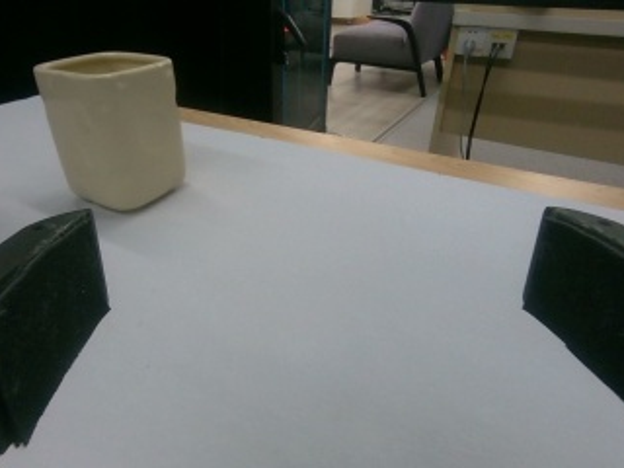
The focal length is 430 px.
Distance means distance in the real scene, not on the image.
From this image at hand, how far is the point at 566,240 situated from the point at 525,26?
148.8cm

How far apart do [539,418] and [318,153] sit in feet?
1.07

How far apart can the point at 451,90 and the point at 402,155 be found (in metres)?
1.12

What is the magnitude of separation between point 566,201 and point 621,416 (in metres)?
0.22

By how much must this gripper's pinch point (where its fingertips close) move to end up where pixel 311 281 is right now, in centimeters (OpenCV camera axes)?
(-0.2, 2.4, 15.9)

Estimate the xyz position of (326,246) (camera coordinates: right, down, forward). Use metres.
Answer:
(0.010, 0.009, 0.306)

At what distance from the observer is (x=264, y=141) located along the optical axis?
48.3 centimetres

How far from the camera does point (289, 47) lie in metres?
1.61

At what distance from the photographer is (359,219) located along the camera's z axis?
1.113ft

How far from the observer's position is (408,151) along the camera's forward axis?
0.52 m

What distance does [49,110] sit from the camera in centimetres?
30.3

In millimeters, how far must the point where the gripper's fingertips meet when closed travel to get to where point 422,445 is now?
117

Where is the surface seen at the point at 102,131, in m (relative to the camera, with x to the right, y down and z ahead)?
(-0.149, -0.073, 0.291)

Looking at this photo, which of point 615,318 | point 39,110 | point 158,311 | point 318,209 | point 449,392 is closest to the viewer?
point 615,318

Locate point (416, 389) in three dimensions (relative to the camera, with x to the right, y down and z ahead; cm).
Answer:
(5.0, 7.4, 20.6)

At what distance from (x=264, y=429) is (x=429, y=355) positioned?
0.09 m

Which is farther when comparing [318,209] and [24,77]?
[24,77]

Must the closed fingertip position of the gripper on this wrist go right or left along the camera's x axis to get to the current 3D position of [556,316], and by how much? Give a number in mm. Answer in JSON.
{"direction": "right", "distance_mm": 44}

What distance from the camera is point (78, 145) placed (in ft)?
1.00

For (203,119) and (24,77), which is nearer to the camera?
(203,119)

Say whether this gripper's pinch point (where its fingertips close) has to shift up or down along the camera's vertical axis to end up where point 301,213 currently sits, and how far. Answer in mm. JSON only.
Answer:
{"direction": "up", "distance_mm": 23}

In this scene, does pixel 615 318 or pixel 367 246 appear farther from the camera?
pixel 367 246

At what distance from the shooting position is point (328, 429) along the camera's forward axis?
18.6cm

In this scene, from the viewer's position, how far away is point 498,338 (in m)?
0.24

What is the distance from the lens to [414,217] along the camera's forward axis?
343 millimetres

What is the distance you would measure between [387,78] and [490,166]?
3491 millimetres

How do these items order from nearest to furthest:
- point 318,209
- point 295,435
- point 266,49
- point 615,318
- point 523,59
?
point 615,318 < point 295,435 < point 318,209 < point 523,59 < point 266,49
